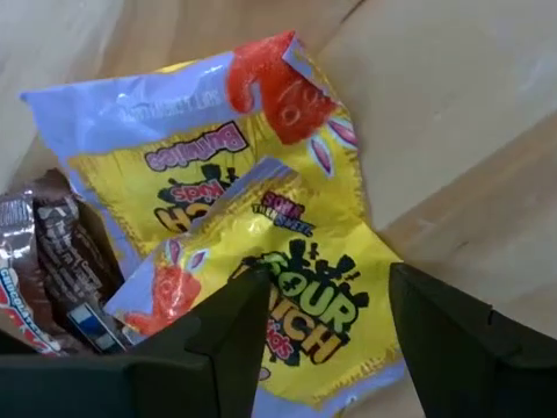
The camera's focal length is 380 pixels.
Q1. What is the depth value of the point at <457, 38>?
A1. 78mm.

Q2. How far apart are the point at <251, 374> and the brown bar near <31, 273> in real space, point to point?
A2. 74mm.

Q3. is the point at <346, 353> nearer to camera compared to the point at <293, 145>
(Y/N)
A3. N.

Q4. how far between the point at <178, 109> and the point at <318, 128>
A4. 34mm.

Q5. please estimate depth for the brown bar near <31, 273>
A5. 113mm.

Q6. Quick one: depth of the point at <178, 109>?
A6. 90mm.

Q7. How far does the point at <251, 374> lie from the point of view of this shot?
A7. 85mm.

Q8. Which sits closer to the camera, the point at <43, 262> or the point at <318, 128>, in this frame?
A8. The point at <318, 128>.

